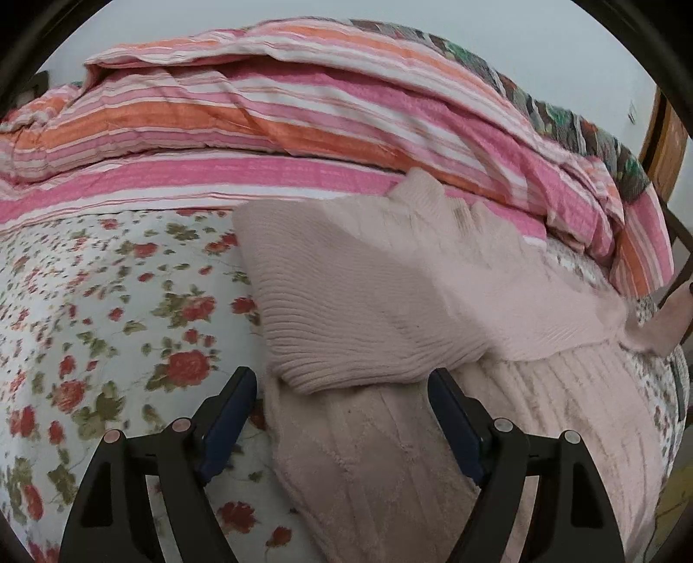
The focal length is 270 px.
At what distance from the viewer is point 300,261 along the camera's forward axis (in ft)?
0.49

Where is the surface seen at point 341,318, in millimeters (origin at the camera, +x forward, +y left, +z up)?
(131, 0, -9)

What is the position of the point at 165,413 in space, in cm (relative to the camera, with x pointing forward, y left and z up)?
(9.0, 7.7, -4.9)

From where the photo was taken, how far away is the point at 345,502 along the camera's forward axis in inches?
3.21

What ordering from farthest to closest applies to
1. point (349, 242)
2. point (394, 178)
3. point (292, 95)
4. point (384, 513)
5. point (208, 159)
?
point (394, 178) → point (208, 159) → point (292, 95) → point (349, 242) → point (384, 513)

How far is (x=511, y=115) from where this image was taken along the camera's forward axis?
0.838ft

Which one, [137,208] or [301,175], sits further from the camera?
[301,175]

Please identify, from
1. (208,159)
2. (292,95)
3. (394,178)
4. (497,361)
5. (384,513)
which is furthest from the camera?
(394,178)

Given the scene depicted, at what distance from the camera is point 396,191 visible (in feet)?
0.82

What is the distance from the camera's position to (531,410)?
0.12 m

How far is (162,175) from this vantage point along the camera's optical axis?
21.9 cm

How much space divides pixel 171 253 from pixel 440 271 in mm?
201

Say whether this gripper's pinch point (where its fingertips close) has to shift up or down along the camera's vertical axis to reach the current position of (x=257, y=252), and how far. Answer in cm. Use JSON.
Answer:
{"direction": "up", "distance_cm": 6.2}

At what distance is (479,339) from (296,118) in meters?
0.27

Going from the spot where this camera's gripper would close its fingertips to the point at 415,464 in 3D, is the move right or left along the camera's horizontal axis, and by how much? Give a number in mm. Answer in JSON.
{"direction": "right", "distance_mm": 32}

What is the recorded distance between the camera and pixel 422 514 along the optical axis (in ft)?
0.26

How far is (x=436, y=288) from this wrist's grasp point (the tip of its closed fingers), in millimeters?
89

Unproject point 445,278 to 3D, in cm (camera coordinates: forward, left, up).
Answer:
(19.1, -7.8, 1.7)

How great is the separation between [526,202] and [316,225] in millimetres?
361

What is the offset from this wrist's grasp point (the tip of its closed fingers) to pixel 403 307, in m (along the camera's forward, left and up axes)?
(0.019, -0.035, 0.031)

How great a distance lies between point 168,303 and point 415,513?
16.4cm

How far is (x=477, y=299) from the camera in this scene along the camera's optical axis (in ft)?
0.60

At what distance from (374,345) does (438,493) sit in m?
0.08

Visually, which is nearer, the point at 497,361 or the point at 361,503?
the point at 361,503

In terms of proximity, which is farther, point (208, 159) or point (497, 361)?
point (208, 159)

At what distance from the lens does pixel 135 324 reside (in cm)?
11.5

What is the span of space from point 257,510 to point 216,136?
333mm
